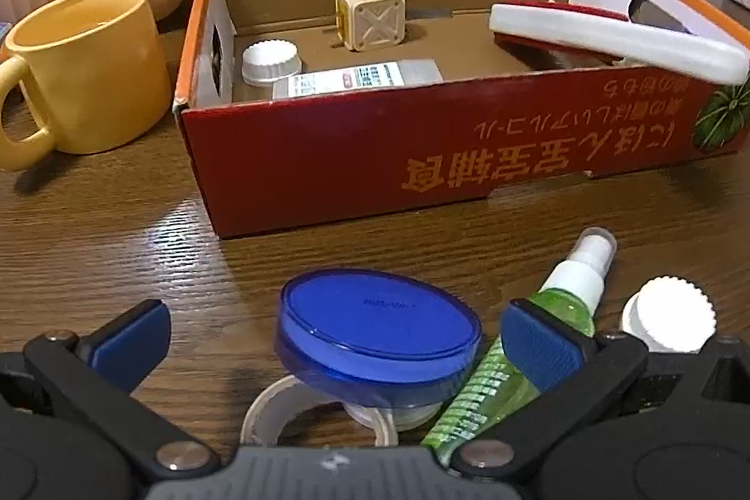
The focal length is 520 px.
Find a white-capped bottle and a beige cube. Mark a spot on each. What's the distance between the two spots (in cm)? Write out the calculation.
White-capped bottle: pixel (270, 60), depth ~ 32.9 cm
Beige cube: pixel (371, 19), depth ~ 35.1 cm
Offset in the image plane ~ 7.5 cm
Depth offset = 35.1 - 32.9 = 2.2 cm
Straight-line distance = sqrt(offset in the image plane**2 + depth offset**2) = sqrt(7.5**2 + 2.2**2) = 7.8 cm
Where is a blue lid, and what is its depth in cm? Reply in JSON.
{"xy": [378, 328], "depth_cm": 15.1}
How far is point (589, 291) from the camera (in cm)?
16.8
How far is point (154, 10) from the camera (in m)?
0.407
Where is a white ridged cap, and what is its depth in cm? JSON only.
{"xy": [668, 321], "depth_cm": 16.3}
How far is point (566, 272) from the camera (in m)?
0.176
